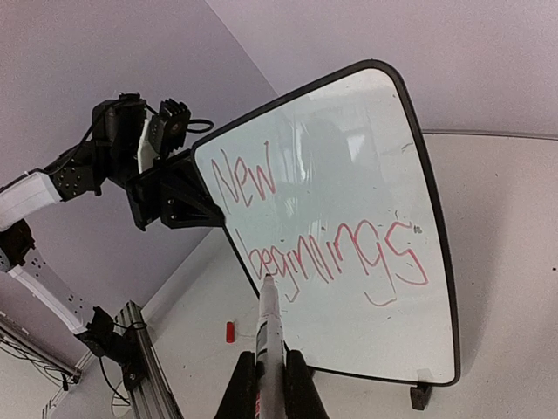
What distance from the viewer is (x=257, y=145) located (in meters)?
0.240

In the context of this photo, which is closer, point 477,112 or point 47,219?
point 477,112

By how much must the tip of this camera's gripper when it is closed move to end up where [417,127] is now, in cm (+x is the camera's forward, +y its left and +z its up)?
(7.0, -8.6, 10.1)

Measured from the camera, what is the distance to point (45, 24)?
51.1cm

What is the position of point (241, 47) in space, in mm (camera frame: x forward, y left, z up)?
(826, 94, 497)

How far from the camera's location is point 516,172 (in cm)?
35.7

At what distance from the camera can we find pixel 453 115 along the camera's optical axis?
508 millimetres

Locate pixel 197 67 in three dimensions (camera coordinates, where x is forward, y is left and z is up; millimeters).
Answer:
(767, 212, 402)

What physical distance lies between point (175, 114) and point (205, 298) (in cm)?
46.1

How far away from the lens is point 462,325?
0.281 m

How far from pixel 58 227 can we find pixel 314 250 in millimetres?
692

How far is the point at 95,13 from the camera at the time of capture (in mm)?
579

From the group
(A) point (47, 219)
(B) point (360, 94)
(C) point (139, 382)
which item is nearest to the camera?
(B) point (360, 94)

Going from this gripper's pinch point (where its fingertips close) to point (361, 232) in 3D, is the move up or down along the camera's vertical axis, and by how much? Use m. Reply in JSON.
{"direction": "up", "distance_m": 0.034}

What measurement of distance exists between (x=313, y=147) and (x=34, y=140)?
28.49 inches

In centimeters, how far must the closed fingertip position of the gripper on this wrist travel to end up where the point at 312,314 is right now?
21.1

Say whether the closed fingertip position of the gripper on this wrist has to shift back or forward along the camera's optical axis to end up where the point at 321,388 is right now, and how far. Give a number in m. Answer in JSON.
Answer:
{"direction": "back", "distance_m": 0.024}

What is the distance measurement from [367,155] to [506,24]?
39.7cm

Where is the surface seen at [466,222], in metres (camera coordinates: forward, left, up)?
(0.369, -0.278, -0.017)

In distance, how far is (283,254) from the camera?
0.279 meters

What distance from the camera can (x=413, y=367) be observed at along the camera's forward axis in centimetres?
24.9

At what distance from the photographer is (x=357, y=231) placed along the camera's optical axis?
0.224 m

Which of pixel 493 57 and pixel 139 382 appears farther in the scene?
pixel 139 382

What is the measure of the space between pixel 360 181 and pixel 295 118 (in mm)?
65

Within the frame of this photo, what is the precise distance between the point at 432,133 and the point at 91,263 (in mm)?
879

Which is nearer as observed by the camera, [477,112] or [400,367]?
[400,367]

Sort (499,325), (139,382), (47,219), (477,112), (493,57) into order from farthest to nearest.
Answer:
(47,219) > (139,382) > (477,112) > (493,57) > (499,325)
